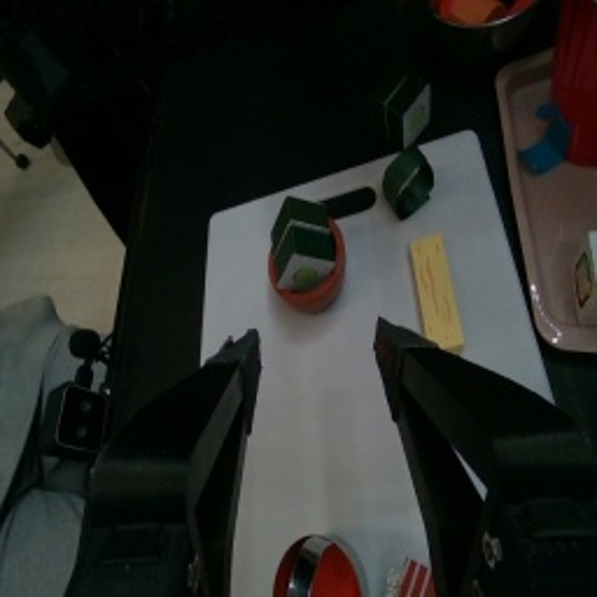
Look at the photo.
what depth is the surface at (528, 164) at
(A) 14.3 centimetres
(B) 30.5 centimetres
B
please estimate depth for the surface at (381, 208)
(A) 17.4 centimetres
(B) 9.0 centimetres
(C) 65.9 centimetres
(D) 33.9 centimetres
D
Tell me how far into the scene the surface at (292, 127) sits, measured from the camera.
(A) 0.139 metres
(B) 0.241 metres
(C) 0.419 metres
C
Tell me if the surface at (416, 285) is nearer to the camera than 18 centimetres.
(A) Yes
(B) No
B
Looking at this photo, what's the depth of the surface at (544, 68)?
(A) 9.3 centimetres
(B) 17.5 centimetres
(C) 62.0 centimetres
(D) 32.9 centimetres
D
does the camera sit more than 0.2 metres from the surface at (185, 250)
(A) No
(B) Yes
B
